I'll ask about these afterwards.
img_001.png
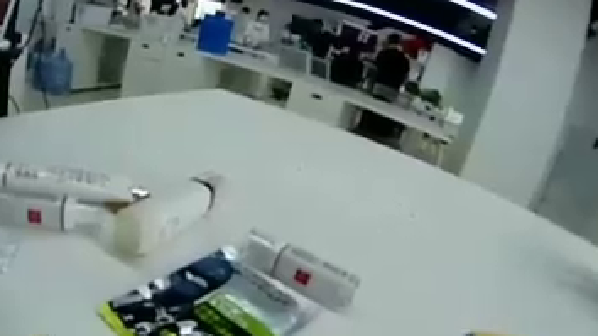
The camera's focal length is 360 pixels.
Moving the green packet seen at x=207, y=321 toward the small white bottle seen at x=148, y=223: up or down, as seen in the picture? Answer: up
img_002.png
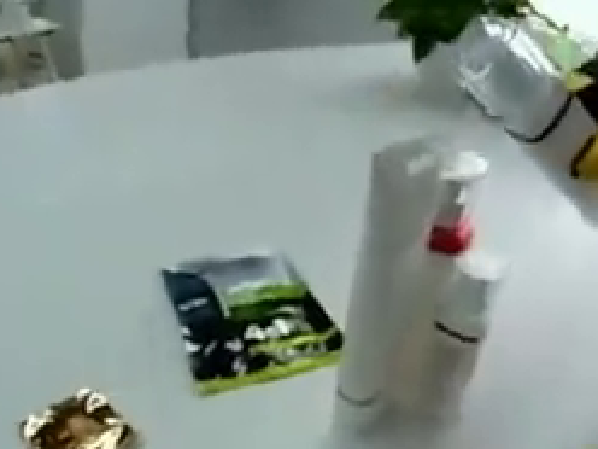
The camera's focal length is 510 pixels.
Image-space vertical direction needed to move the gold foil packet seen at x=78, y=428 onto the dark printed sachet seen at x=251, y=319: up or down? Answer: up
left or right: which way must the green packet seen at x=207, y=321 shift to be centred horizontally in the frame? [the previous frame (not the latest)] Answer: right
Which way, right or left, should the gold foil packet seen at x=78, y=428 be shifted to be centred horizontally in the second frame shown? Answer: right
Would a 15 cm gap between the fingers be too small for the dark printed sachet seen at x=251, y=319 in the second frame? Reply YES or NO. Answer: NO
